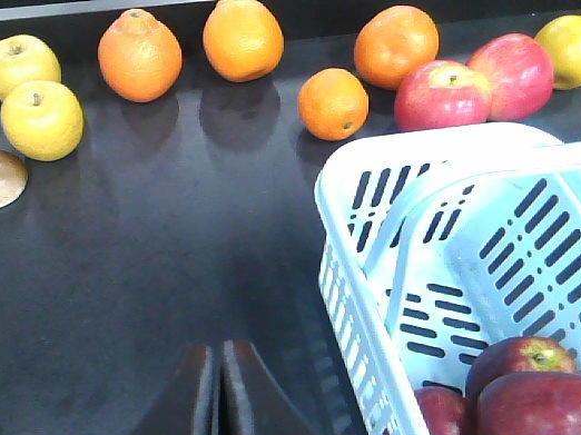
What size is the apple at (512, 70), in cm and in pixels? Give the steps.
Physical span ≈ 8.8 cm
Edge pixels: (499, 37), (530, 113)
Apparent span = √((530 - 499)² + (113 - 37)²) = 82 px
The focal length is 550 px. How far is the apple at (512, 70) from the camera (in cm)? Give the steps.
Depth = focal length · physical span / apparent span = 550 · 8.8 / 82 = 59.0 cm
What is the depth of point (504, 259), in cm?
48.1
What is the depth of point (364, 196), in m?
0.455
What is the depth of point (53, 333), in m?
0.484
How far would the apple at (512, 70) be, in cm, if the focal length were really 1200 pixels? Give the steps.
Depth = focal length · physical span / apparent span = 1200 · 8.8 / 82 = 128.8 cm
